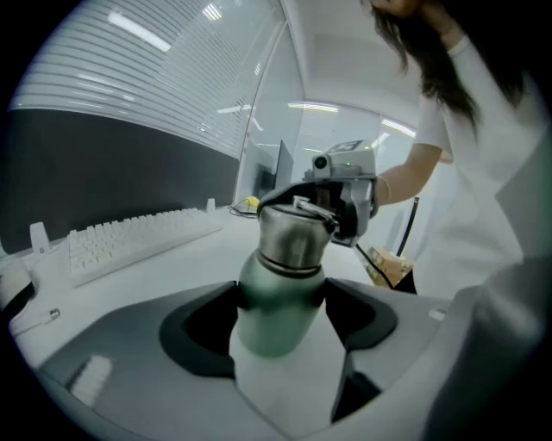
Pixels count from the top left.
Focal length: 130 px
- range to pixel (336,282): 91 millimetres
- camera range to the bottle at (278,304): 80 millimetres
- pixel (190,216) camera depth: 325 millimetres
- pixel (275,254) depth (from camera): 84 millimetres
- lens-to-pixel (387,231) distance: 1444 millimetres
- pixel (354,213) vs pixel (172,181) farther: pixel (172,181)
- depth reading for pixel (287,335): 87 millimetres
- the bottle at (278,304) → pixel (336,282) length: 48 millimetres
